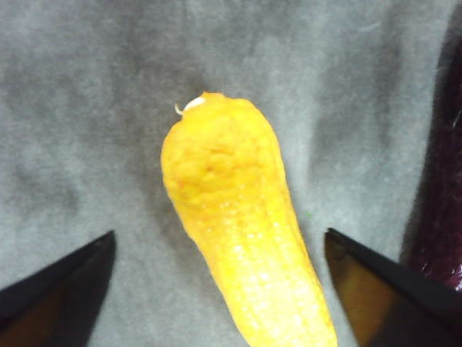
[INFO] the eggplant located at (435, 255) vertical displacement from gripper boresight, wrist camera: down: 2.2 cm
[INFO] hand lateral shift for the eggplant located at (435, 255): right: 9.9 cm
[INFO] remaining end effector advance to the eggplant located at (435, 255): 2.4 cm
